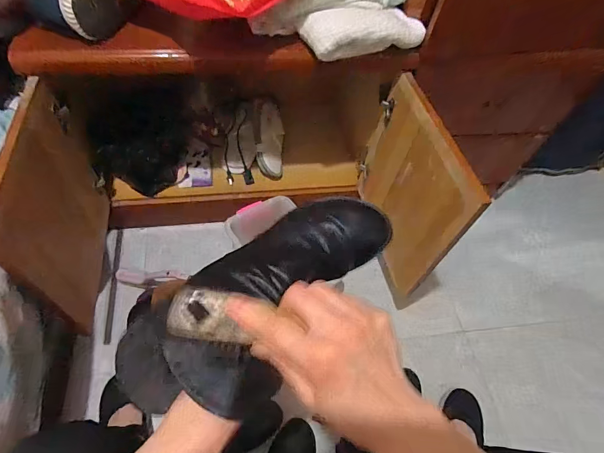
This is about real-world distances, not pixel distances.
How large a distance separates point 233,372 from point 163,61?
806 millimetres

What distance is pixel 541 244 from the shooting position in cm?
116.7

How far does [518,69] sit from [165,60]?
855mm

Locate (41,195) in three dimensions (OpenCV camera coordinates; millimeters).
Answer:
(-450, -53, 607)

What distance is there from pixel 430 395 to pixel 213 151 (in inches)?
32.99

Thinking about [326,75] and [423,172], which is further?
[326,75]

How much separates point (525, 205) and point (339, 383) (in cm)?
115.8

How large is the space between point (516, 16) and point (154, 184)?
96.6 centimetres

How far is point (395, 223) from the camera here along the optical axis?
821 mm

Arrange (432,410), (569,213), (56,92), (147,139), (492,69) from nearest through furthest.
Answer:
(432,410), (56,92), (147,139), (492,69), (569,213)

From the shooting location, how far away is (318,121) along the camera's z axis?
106.7 cm

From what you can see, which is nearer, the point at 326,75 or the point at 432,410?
the point at 432,410

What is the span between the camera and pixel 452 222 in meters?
0.64

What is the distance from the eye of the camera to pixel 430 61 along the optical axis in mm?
1041

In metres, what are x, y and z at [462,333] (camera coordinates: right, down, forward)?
(0.400, 0.271, 0.930)

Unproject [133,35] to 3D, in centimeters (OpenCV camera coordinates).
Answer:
(-35.8, -40.3, 76.9)

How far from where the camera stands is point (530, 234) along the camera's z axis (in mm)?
1174

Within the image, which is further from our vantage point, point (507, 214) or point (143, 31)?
point (507, 214)

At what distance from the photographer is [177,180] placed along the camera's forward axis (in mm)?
947

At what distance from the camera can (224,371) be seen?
0.28m

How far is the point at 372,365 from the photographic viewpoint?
25.3 centimetres

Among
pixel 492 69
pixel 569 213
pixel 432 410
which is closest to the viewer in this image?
pixel 432 410

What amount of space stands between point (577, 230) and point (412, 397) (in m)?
1.15
